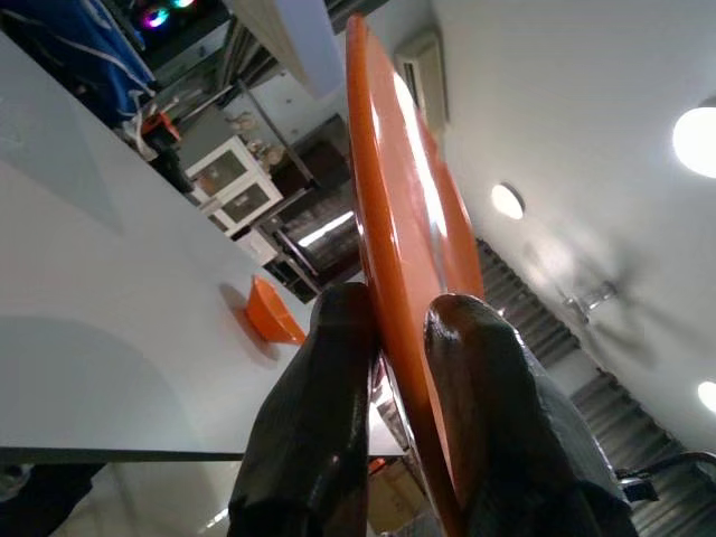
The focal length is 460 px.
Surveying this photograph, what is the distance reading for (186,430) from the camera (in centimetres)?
40.6

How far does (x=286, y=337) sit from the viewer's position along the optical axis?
2.865 feet

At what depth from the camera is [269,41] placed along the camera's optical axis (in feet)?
1.29

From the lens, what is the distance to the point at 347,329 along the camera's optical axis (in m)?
0.07

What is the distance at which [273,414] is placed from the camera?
0.07m

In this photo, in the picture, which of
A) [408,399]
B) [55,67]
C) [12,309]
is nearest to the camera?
[408,399]

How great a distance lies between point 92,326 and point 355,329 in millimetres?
379

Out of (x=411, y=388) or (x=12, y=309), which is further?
(x=12, y=309)

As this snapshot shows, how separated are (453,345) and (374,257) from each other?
0.81 inches

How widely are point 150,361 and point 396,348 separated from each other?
16.16 inches

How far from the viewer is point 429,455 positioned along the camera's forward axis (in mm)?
77

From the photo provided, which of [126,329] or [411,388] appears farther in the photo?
[126,329]

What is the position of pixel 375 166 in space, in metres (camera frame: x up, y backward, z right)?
(0.020, -0.084, 0.002)

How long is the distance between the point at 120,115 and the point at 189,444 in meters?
0.72

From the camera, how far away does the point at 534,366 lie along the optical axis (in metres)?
0.07

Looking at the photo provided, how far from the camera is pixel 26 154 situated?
0.47 metres

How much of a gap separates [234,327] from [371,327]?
72.7cm

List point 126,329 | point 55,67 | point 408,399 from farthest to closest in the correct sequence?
1. point 55,67
2. point 126,329
3. point 408,399

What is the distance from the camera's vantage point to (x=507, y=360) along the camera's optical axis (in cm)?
6.8

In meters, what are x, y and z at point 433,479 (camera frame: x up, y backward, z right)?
(-0.034, -0.075, 0.012)

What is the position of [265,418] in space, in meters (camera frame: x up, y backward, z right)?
(-0.022, -0.067, -0.014)

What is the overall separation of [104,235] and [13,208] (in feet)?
0.45
